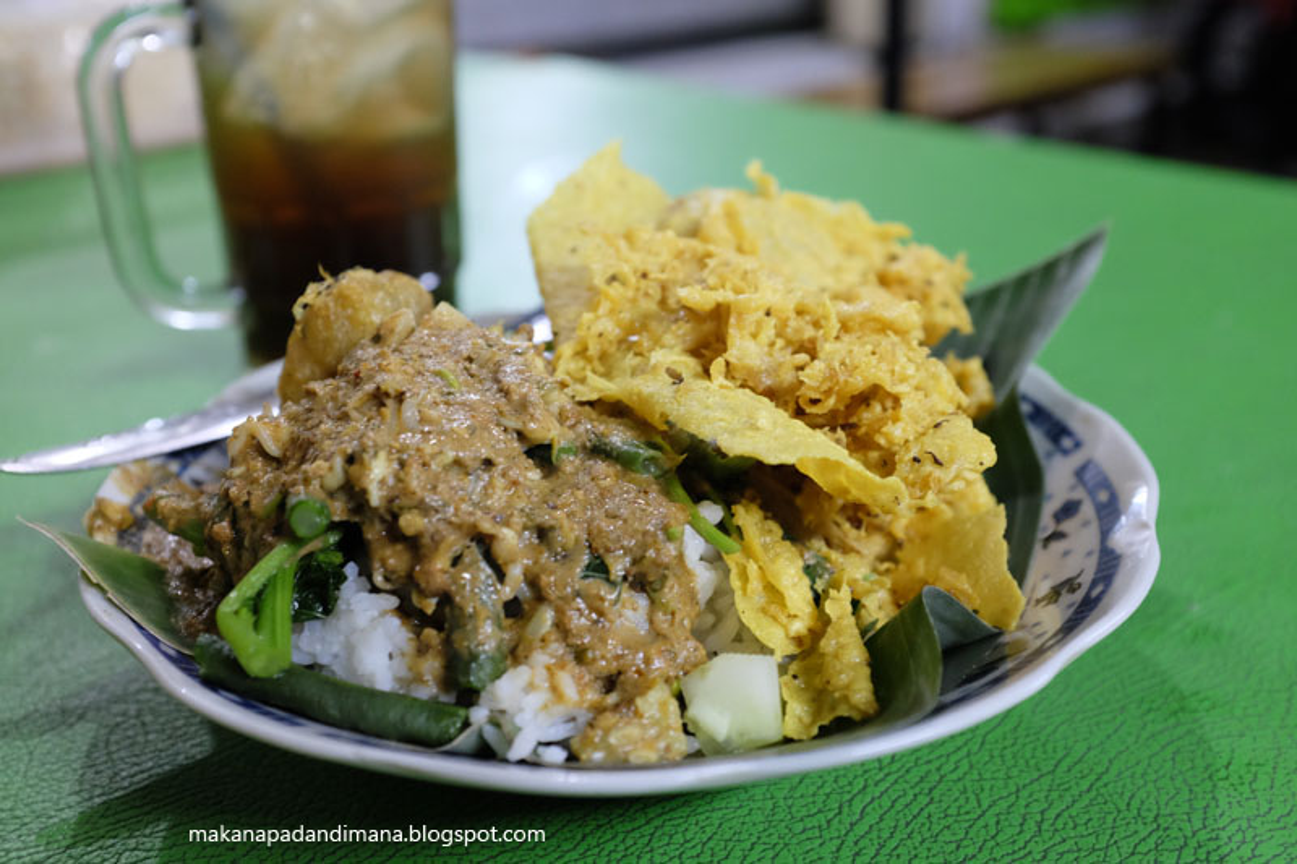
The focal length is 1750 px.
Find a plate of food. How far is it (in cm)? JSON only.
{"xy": [642, 513], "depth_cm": 34.9}
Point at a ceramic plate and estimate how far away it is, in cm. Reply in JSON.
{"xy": [1014, 668], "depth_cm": 32.9}
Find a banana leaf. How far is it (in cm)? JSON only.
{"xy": [929, 618], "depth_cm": 34.1}
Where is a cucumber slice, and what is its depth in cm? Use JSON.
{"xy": [733, 702], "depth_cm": 33.2}
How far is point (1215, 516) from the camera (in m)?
0.446
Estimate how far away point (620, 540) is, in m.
0.343
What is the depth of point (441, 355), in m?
0.359
